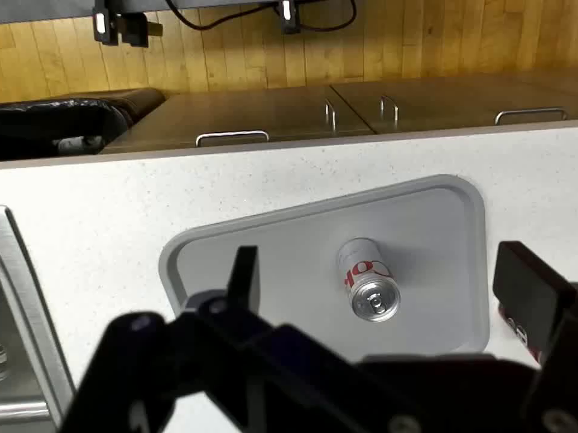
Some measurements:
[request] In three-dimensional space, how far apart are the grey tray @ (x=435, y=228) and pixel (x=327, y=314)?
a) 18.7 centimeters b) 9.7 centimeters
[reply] a) 18.7 centimeters
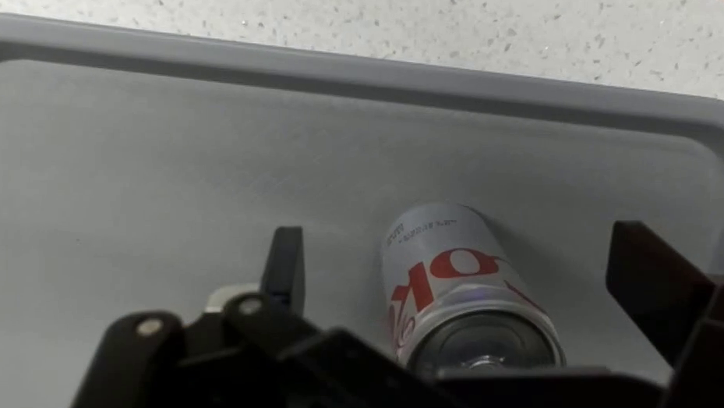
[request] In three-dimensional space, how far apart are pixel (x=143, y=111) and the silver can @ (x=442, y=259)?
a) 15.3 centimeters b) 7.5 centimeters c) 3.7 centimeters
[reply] a) 15.3 centimeters
